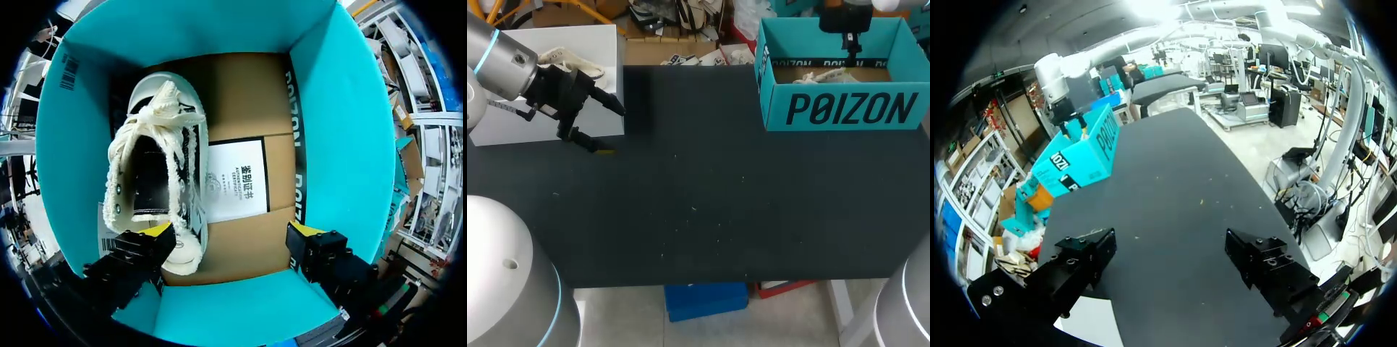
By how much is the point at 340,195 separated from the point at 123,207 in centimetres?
21.9

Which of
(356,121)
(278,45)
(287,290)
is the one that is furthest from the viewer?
(287,290)

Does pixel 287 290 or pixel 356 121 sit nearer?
pixel 356 121

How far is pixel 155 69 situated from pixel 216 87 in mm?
105

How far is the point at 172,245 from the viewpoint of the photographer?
9.8cm

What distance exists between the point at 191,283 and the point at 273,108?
33.6 centimetres

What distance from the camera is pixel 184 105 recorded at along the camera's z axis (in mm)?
138

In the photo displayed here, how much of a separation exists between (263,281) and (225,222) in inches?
5.53

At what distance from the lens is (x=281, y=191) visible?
0.224m

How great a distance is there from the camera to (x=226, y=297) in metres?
0.193

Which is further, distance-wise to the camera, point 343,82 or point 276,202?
point 276,202

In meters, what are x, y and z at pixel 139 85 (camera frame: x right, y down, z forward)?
(-0.107, -0.099, 0.130)

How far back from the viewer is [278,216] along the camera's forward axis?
227mm

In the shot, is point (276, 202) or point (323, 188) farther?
point (276, 202)

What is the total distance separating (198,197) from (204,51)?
0.202m

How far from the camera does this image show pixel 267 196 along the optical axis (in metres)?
0.224

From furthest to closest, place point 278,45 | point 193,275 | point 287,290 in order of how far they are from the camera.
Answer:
1. point 193,275
2. point 287,290
3. point 278,45

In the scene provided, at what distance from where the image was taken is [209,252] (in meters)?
0.224

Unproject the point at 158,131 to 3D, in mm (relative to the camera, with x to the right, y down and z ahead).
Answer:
(-61, -34, 113)

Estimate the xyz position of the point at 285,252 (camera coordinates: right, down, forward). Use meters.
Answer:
(0.097, 0.145, 0.238)

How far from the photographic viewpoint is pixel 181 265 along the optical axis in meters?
0.177

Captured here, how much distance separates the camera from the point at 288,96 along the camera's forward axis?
20.2 cm

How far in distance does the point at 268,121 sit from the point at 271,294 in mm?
273
